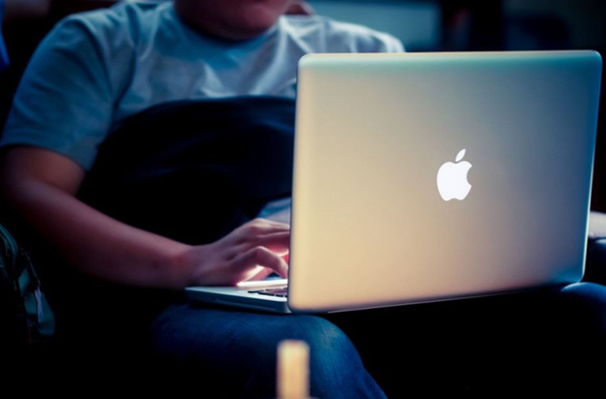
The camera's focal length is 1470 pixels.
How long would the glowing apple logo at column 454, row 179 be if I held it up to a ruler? Roughly 0.05 m.
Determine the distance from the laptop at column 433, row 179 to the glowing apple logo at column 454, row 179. About 0.03 m, straight-line.
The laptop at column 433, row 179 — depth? It's about 1.41 m away.
